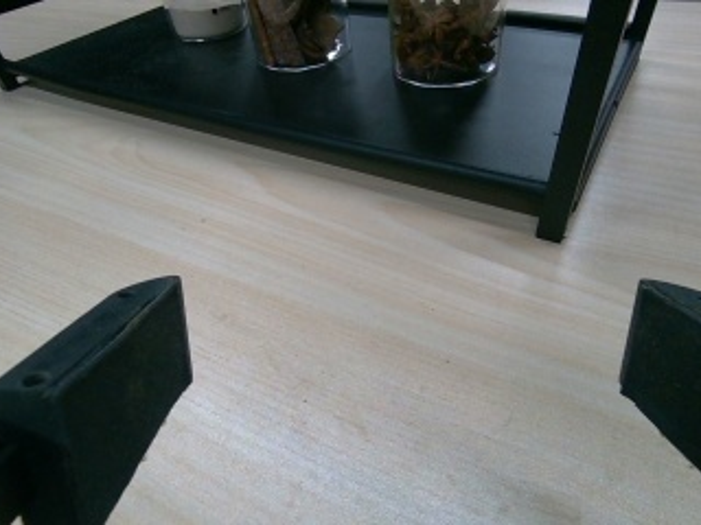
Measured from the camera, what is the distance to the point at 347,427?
0.136 meters

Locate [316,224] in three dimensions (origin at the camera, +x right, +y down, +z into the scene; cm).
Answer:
(-1.4, -1.6, 20.5)

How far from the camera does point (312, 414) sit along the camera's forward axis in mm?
140

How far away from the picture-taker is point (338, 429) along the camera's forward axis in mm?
136

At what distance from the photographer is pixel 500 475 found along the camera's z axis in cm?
12.3

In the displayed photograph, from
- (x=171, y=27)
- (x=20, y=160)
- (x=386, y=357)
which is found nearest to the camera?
(x=386, y=357)

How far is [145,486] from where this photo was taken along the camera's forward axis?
12.9 cm

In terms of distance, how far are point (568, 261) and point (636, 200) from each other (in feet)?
0.176

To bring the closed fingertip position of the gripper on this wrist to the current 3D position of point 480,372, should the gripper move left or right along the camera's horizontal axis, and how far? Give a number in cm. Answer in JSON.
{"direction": "right", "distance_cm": 2.9}

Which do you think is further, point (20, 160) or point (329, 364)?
point (20, 160)

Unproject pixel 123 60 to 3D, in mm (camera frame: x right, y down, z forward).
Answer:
(-163, -146, 344)

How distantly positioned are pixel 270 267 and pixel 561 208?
112mm

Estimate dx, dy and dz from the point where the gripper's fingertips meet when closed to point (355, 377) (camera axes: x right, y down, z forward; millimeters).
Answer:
(-9, 29, 36)

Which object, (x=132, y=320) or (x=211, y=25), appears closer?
(x=132, y=320)

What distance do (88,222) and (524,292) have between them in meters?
0.191

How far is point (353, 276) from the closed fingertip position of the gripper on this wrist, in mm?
68

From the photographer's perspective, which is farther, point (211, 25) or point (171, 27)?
point (171, 27)

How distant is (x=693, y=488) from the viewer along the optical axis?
0.116m

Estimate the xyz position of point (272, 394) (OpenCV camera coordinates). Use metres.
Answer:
(-0.024, 0.041, 0.146)

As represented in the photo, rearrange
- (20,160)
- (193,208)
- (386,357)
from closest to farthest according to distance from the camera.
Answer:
(386,357) < (193,208) < (20,160)

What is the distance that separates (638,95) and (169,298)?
0.289 meters

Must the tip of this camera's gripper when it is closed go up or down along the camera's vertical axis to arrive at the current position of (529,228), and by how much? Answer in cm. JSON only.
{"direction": "up", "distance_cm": 2.0}

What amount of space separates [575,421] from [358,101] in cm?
19.8

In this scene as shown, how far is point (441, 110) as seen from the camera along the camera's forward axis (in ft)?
0.813

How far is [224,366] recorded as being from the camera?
0.155m

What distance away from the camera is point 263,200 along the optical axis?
221 millimetres

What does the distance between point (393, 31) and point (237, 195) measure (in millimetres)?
134
